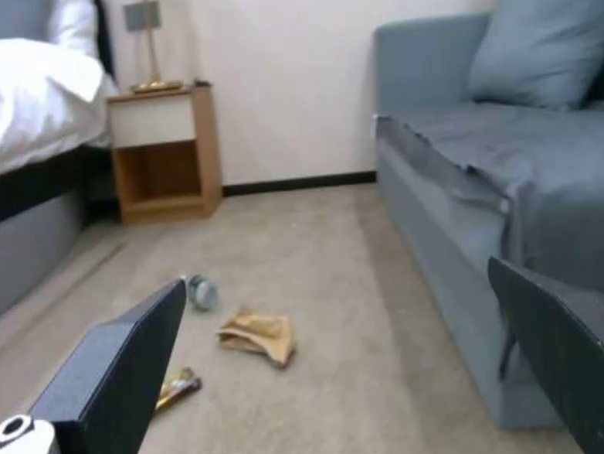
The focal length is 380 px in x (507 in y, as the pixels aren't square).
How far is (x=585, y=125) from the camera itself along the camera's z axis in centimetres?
78.4

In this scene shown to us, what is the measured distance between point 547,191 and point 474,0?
1645 millimetres

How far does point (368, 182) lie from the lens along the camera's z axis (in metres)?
2.01

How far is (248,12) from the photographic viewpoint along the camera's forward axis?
1863mm

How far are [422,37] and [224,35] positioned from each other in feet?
3.10

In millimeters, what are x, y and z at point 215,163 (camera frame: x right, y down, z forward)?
(-434, -237, 1915)

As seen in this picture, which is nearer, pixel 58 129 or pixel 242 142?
pixel 58 129

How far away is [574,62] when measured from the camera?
1.07 meters

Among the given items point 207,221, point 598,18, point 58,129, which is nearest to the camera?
point 598,18

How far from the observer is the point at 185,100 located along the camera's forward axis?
162.7 cm

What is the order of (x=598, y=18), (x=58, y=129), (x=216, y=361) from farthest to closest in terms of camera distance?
(x=58, y=129)
(x=598, y=18)
(x=216, y=361)

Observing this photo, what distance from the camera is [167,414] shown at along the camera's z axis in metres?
0.69

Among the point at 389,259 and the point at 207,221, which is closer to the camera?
the point at 389,259

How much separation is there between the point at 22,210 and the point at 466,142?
1340 millimetres

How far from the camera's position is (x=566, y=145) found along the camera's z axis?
2.066ft

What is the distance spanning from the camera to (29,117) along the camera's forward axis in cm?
121.5

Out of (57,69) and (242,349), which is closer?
(242,349)

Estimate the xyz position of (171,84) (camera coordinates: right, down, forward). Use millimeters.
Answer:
(-580, -472, 1699)

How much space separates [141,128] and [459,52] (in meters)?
1.41

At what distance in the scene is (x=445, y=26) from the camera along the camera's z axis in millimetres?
1675

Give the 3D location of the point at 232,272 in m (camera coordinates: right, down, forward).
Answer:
(-0.222, 0.109, 1.214)

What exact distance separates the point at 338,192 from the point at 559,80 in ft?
3.33

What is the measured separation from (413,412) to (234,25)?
1.66 m
